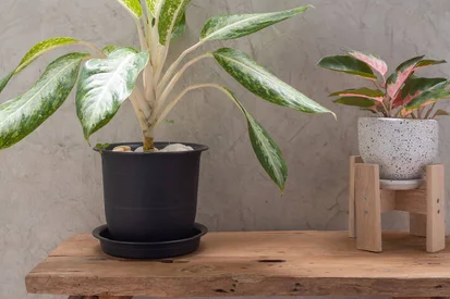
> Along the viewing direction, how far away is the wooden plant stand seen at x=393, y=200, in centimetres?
about 153.6 centimetres
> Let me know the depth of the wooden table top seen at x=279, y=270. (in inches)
about 54.8 inches
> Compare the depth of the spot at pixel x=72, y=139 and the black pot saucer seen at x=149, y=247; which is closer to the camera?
the black pot saucer seen at x=149, y=247
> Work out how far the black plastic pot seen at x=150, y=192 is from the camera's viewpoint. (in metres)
about 1.437 metres
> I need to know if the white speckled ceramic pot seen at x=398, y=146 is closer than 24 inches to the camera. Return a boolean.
false
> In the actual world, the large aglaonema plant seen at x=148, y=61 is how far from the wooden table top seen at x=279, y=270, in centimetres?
about 40.9 centimetres
